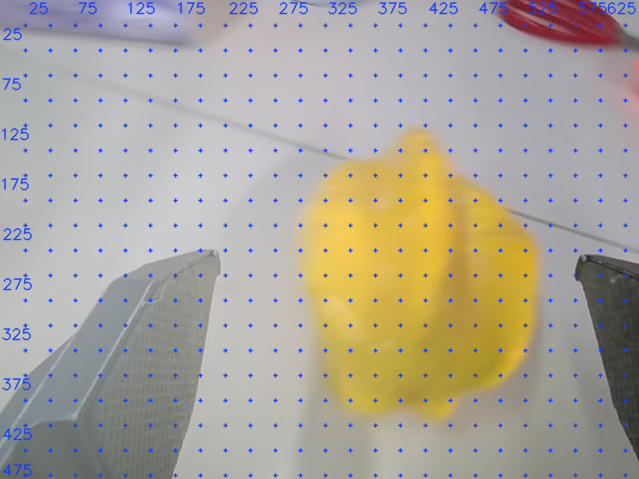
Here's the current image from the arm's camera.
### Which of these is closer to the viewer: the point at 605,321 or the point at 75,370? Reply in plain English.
Pretty sure it's the point at 75,370.

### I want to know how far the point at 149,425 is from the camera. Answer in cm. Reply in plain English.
It's 7.0 cm away.

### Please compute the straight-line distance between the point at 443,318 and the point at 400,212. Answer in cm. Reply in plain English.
~3.1 cm

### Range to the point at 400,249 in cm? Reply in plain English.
13.2 cm.

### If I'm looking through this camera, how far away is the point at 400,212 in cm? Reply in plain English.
The point at 400,212 sits about 14.1 cm away.

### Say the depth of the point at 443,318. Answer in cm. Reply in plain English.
Roughly 12.6 cm from the viewpoint.

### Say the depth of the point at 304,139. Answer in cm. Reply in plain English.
The camera is 23.5 cm from the point at 304,139.

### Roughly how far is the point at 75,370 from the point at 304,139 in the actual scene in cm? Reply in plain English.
Approximately 18.4 cm.

